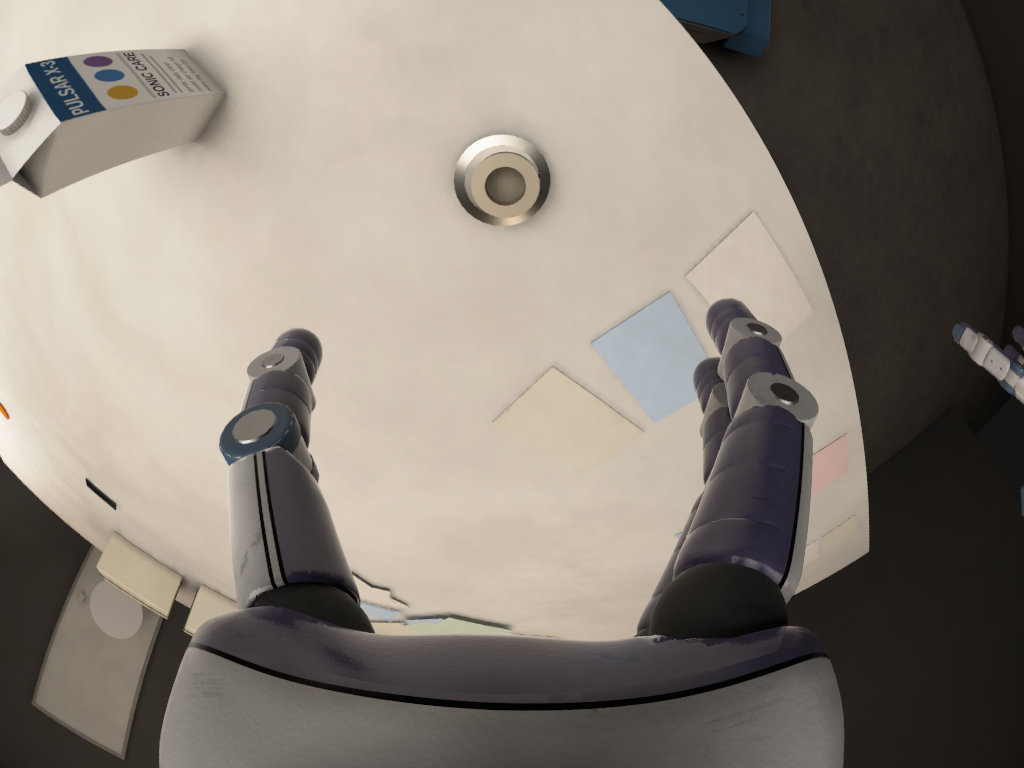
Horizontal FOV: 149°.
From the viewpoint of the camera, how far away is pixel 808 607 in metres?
1.767

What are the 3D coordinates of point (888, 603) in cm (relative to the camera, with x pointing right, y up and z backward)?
(229.6, -133.8, -133.7)

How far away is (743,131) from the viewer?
28.8cm

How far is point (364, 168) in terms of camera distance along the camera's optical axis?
1.062 feet

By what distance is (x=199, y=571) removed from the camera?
3.467ft

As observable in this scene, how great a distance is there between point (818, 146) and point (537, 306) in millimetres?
1237

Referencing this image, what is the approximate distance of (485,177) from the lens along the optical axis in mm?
308

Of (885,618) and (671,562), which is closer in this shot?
(671,562)

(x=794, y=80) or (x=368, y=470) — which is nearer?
(x=368, y=470)

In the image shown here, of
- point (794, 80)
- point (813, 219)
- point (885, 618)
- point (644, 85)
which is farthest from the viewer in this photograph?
point (885, 618)

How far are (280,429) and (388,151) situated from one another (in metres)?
0.337

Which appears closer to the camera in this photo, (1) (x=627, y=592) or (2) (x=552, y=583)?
(2) (x=552, y=583)

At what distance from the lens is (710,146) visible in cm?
30.3

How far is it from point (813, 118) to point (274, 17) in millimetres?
1382

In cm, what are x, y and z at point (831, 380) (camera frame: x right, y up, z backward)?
(50.4, 0.6, -48.0)

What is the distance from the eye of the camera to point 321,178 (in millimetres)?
326

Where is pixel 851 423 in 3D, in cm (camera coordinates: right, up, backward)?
(63.3, -7.4, -54.2)

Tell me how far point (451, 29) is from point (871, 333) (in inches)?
76.65

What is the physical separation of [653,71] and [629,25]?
0.164ft

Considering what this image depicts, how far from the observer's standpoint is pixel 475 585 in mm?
872

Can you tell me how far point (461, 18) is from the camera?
237mm

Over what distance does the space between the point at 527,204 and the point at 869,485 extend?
302.7cm

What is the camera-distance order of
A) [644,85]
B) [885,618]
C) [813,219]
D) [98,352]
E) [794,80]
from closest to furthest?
[644,85] → [98,352] → [794,80] → [813,219] → [885,618]
